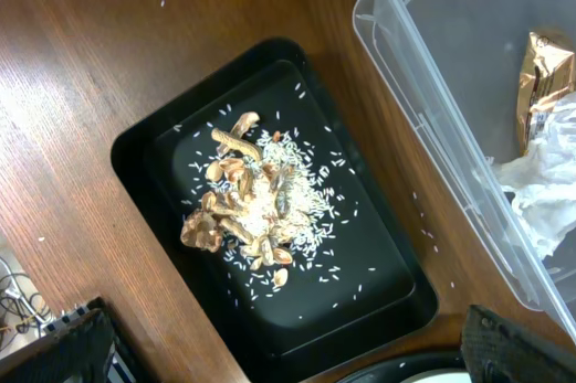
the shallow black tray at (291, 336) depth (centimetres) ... 36.4
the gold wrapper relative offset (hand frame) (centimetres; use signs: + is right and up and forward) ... (19.7, 3.4, 21.2)
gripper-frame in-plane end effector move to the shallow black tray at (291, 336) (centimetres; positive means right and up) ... (0.1, -21.3)
